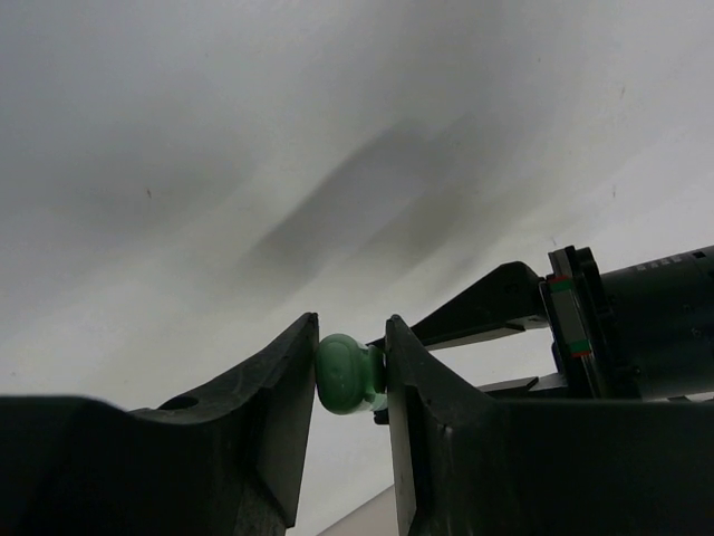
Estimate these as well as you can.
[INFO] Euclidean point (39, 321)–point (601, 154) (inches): 15.5
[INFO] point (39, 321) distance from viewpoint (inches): 9.5
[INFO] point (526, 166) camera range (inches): 12.3
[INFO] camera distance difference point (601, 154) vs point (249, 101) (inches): 5.1
